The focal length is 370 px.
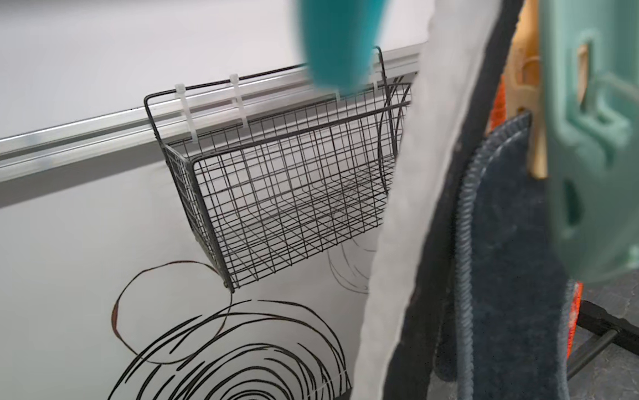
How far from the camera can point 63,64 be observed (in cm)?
35.0

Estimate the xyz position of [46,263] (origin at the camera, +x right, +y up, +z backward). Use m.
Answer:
(-0.252, -0.058, -0.378)

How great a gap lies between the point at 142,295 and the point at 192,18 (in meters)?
0.271

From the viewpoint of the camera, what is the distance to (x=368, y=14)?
3.31 inches

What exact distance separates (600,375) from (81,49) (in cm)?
65.3

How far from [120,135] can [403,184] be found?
0.341 meters

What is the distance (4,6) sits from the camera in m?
0.328

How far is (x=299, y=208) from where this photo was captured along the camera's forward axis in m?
0.478

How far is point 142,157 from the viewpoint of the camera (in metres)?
0.394

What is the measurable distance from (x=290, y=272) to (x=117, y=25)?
305 mm

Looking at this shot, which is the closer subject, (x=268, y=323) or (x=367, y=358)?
(x=367, y=358)

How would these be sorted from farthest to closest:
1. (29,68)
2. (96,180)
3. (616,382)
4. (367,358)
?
(616,382), (96,180), (29,68), (367,358)

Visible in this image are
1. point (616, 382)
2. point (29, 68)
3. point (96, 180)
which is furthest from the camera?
point (616, 382)

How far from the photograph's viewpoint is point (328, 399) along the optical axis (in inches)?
21.36

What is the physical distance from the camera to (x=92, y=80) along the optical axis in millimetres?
361

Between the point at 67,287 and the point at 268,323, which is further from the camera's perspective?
the point at 268,323

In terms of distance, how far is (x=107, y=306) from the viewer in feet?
1.340

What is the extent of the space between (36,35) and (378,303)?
0.384 m

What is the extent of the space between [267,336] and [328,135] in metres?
0.259

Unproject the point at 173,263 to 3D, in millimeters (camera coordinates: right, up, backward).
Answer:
(-158, -67, -430)

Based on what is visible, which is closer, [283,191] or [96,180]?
[96,180]

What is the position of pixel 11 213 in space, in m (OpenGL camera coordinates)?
(-0.266, -0.013, -0.359)

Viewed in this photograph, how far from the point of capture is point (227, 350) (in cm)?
47.4
